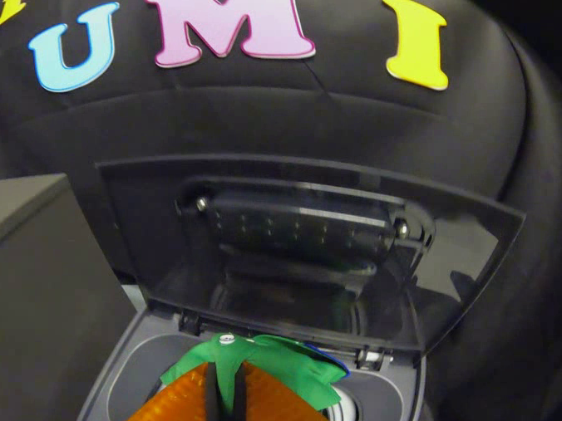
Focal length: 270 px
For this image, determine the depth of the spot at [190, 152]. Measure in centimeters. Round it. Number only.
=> 67
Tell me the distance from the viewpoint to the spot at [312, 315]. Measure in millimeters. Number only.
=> 265
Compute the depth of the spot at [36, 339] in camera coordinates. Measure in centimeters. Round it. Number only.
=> 14
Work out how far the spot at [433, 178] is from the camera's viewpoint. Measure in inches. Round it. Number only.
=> 27
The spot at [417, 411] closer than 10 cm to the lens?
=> No.
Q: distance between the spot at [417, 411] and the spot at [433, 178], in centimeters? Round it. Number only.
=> 68
